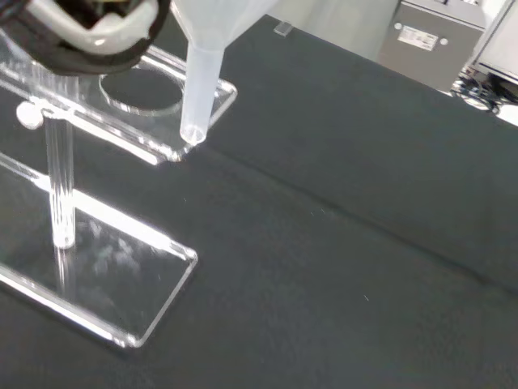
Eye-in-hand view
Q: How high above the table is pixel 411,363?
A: 0.0 centimetres
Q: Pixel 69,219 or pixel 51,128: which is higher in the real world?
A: Pixel 51,128
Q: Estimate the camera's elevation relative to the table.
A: 35.6 centimetres
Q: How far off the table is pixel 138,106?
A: 18.5 centimetres
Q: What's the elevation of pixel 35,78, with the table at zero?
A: 18.4 centimetres
